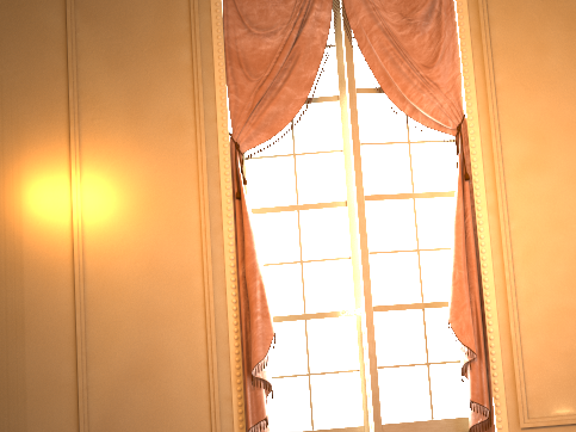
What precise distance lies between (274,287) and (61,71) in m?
1.61

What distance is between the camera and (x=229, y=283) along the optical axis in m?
5.72

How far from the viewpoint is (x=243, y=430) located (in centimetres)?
556

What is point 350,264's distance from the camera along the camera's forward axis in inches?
234

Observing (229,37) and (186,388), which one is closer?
(186,388)

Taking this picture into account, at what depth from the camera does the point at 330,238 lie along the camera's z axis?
5978 mm

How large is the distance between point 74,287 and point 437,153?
2.09 metres

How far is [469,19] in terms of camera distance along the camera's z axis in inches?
230

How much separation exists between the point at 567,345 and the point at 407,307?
914 mm

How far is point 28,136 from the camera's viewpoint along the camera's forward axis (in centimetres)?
565

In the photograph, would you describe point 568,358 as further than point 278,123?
No

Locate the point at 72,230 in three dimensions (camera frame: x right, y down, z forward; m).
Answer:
(-1.10, 0.08, 5.62)

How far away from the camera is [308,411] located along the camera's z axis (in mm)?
5807

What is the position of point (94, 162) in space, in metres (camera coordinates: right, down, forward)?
(-1.00, -0.28, 5.73)

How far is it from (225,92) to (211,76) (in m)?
0.12

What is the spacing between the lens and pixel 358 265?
19.4 feet

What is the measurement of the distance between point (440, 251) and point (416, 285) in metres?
0.24

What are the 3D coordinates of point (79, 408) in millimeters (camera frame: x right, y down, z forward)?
(-1031, 963, 5421)

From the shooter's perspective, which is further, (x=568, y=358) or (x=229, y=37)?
(x=229, y=37)

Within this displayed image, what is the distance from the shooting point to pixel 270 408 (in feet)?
19.2

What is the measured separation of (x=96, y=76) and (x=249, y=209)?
1075 mm
